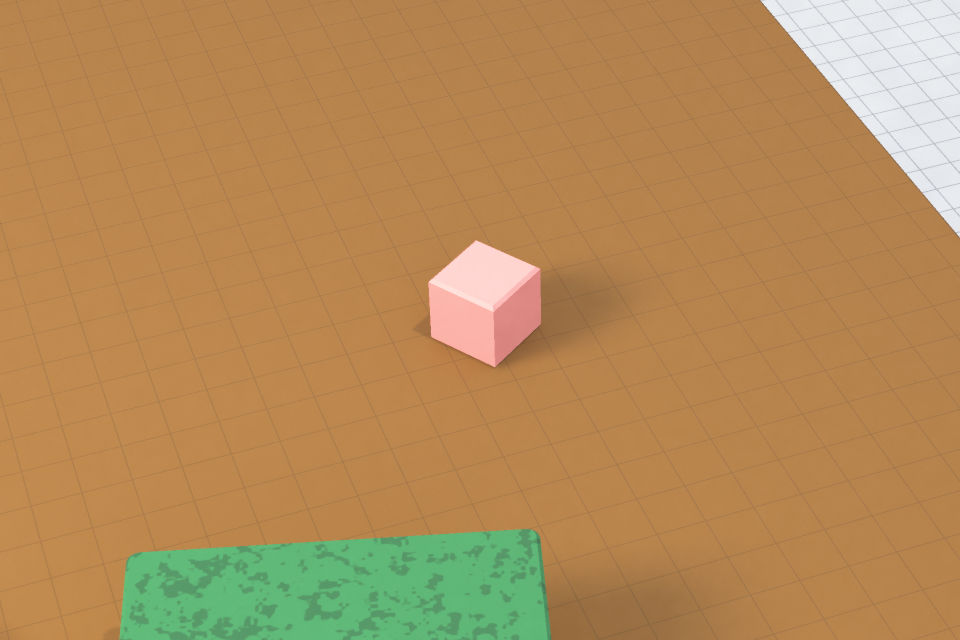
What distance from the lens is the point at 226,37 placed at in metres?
0.791

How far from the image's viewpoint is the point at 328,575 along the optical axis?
545 mm

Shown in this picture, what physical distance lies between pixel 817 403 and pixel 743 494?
44 millimetres

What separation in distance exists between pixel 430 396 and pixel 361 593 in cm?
11.4

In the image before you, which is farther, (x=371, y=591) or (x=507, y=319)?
(x=507, y=319)

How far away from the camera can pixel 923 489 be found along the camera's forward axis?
2.000ft

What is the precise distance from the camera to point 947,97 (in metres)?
2.327

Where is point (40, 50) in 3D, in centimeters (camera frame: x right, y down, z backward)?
(-16.0, -9.8, -78.7)

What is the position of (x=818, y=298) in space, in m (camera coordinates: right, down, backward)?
(0.105, -0.007, -0.673)

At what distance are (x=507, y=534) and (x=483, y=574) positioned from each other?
0.049ft

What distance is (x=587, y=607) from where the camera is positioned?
1.902ft

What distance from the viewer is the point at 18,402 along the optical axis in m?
0.646

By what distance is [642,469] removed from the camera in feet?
2.029

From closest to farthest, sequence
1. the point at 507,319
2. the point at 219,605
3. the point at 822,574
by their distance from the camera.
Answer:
the point at 219,605 < the point at 822,574 < the point at 507,319

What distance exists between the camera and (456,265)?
2.137ft

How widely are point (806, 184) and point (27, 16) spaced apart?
297 millimetres

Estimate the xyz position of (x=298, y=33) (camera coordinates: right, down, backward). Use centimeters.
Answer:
(-6.6, -10.5, -79.1)

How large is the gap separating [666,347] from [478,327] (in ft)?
0.192

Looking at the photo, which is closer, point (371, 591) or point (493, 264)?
point (371, 591)

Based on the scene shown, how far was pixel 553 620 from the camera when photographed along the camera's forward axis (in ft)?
1.892

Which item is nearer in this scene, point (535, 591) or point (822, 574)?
point (535, 591)

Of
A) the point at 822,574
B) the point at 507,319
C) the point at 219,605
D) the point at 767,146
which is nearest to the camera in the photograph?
the point at 219,605

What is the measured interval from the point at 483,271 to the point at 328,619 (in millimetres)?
150
